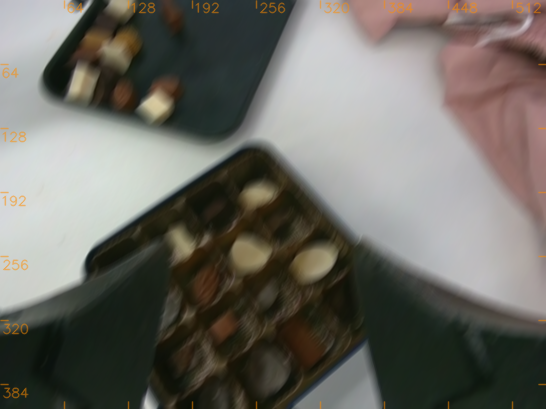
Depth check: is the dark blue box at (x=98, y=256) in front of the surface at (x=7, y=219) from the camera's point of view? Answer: yes
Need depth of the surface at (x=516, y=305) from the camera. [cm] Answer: about 31.6 centimeters
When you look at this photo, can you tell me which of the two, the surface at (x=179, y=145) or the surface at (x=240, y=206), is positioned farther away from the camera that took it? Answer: the surface at (x=179, y=145)
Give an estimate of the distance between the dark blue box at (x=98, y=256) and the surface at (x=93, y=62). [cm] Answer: about 24.8 centimeters
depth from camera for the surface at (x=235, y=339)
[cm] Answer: about 29.3 centimeters
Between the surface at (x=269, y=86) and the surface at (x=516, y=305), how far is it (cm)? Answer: about 32.1 centimeters
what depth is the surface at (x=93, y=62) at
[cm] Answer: about 41.4 centimeters
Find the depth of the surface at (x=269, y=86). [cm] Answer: about 41.7 centimeters
